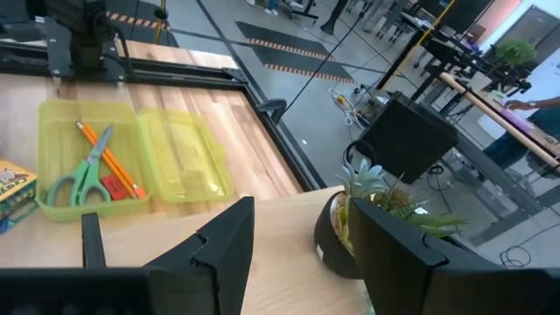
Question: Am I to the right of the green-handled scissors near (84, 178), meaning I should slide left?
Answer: yep

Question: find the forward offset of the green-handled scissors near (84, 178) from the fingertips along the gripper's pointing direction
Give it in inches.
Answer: Approx. 11.3 inches.

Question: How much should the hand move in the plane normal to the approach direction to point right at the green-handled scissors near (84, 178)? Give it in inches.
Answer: 11.8 inches to the left, 4.7 inches down.

